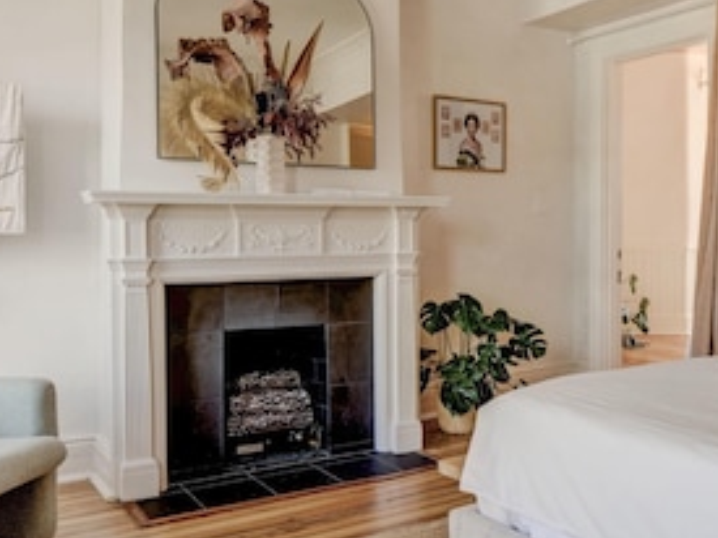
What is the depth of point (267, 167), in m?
4.066
